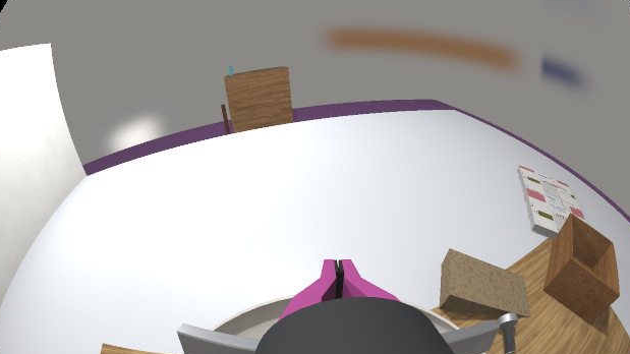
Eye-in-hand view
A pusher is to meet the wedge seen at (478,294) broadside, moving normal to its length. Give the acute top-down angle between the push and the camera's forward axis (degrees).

~23 deg

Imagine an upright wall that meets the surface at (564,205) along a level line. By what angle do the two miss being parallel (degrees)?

~90 deg

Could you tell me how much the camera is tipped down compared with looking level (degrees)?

~31 deg

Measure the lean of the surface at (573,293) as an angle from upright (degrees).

~0 deg

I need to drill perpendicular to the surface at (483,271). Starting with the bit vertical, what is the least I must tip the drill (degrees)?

~14 deg

